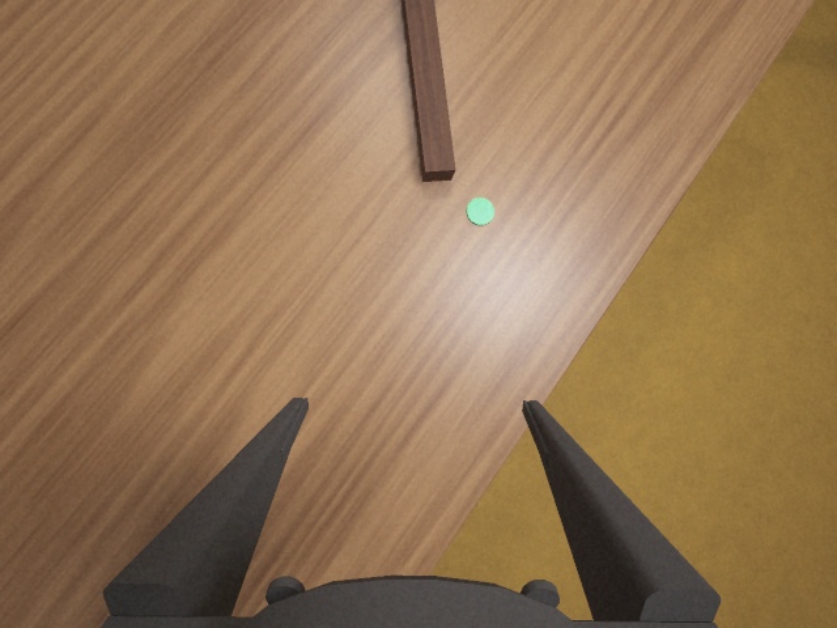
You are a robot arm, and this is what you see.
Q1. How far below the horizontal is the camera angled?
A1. 82°

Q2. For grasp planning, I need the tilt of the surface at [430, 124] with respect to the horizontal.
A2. 0°

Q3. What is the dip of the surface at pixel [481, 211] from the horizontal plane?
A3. 0°

